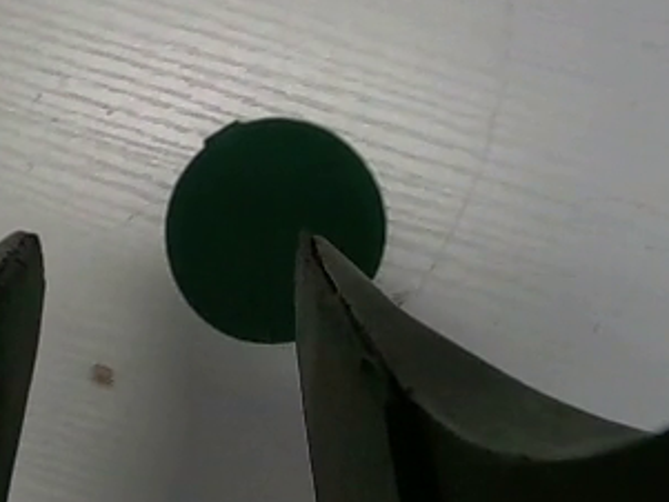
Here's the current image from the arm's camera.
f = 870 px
Which of the point at (x=5, y=256) and the point at (x=354, y=78) is at the greater distance from the camera? Format: JSON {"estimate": "point at (x=354, y=78)"}
I need to know which of the point at (x=512, y=156) and the point at (x=16, y=365) is farther from the camera. Format: JSON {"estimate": "point at (x=512, y=156)"}
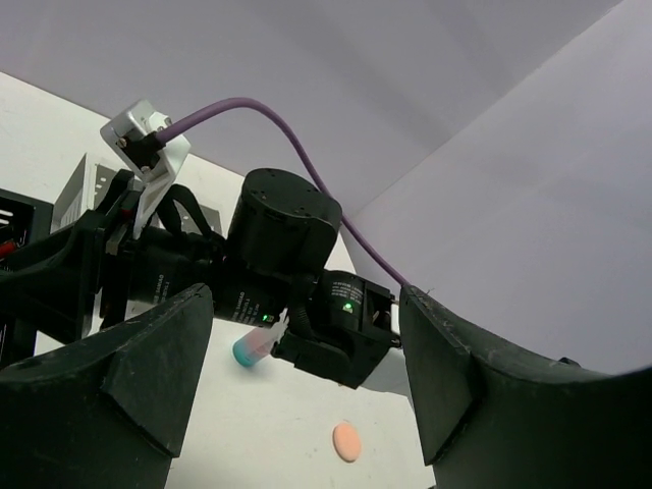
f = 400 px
Which of the point at (x=249, y=226) and the point at (x=344, y=121) is at the greater distance from the camera? Format: JSON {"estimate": "point at (x=344, y=121)"}
I need to know which of the point at (x=17, y=203) and the point at (x=146, y=109) is farther from the camera. Format: JSON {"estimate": "point at (x=17, y=203)"}
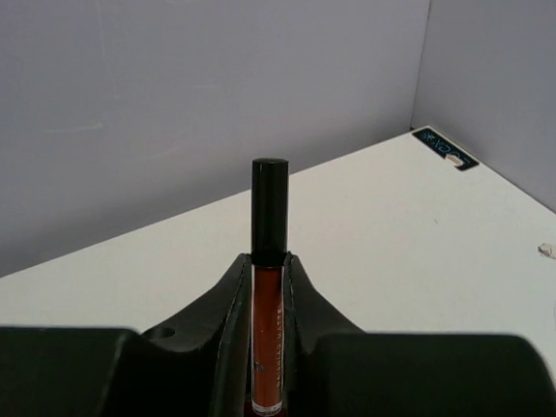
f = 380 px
Which of the point at (x=1, y=211) and the point at (x=207, y=184) is at the greater distance from the camera? Format: JSON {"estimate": "point at (x=207, y=184)"}
